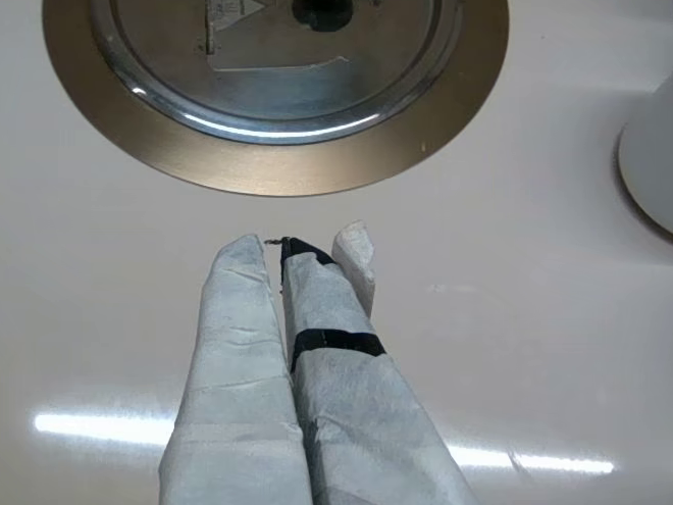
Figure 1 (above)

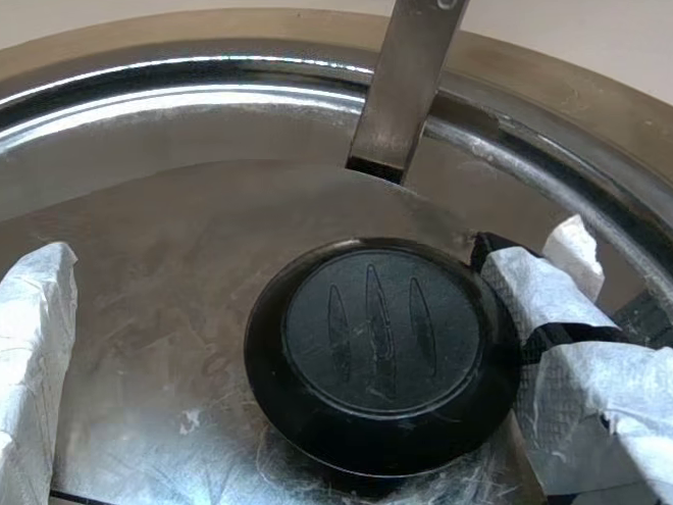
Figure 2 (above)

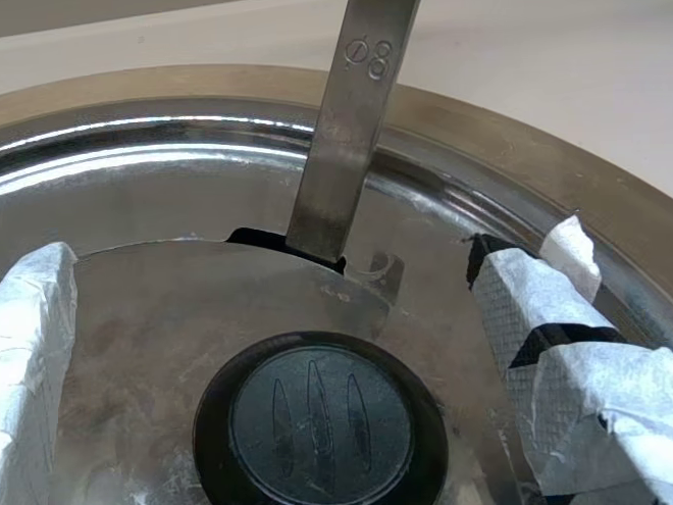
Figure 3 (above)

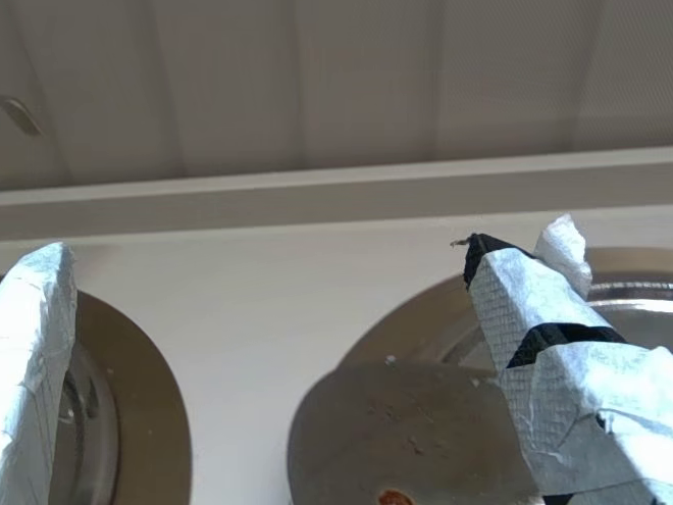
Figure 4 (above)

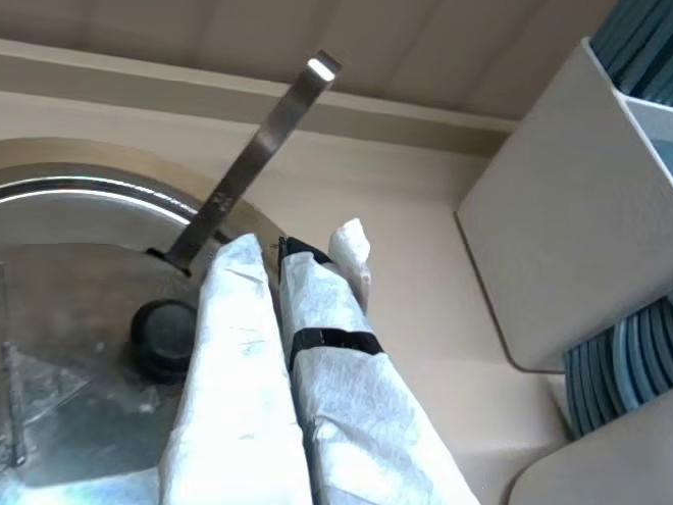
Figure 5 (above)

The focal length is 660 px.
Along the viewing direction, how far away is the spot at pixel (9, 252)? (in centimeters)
I'd estimate 31.5 centimetres.
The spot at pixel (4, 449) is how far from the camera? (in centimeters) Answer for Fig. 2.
7.1 centimetres.
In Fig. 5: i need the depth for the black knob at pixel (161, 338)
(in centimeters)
31.2 centimetres.
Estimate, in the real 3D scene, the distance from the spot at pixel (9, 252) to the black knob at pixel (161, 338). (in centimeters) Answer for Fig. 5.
About 9.2 centimetres, straight-line.
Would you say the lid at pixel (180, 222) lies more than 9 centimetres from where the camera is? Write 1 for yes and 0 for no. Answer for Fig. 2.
1
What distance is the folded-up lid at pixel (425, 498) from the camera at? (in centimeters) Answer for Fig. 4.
I'd say 24.0 centimetres.
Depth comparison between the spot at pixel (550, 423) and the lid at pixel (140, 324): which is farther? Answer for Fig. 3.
The lid at pixel (140, 324) sits farther back.
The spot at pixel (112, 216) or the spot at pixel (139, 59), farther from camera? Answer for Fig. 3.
Probably the spot at pixel (139, 59).
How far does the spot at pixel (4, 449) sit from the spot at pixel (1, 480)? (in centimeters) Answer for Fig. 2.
Looks like 0.4 centimetres.
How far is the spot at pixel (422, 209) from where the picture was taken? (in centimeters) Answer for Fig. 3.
Roughly 18.3 centimetres.
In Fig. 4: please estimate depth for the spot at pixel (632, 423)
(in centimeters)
I'd estimate 8.4 centimetres.
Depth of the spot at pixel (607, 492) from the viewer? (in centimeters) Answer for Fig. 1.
It's roughly 32.8 centimetres from the lens.
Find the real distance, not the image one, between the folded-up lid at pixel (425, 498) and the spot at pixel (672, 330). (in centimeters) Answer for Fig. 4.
15.3 centimetres
